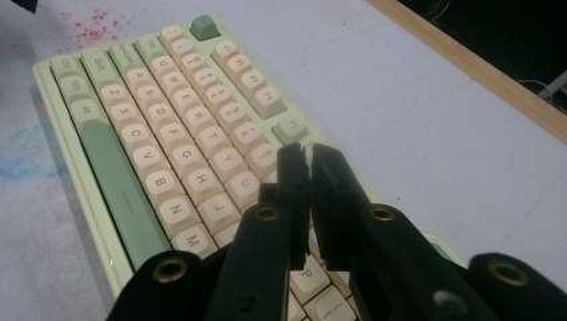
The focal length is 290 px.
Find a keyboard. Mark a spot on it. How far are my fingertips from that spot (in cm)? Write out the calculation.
Where the fingertips would meet: pixel (305, 177), depth ≈ 11.2 cm
Keyboard: pixel (175, 117), depth ≈ 18.2 cm
Ahead = object depth − fingertip depth = 18.2 − 11.2 = 7.0 cm
Right of the fingertips ≈ -7.6 cm
Down from the fingertips ≈ -3.4 cm
Distance = √(ahead² + right² + down²) = √(7.0² + (-7.6)² + (-3.4)²) = 10.9 cm
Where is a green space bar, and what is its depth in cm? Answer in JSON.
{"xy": [145, 240], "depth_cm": 13.7}
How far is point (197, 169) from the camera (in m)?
0.163
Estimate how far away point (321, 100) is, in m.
0.259
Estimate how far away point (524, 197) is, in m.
0.233
